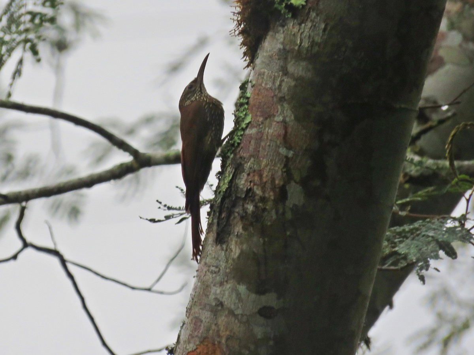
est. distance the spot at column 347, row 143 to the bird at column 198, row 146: 30.7 centimeters
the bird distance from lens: 85.8 centimeters
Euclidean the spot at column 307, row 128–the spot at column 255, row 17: 12.1 centimeters
